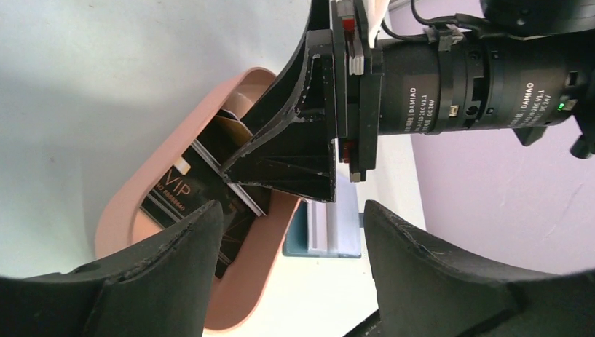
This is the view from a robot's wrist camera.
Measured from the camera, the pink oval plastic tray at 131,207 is 144 mm away.
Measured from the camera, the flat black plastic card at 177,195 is 197 mm away.
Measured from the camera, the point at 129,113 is 193 mm away.
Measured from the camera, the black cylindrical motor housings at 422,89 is 162 mm away.
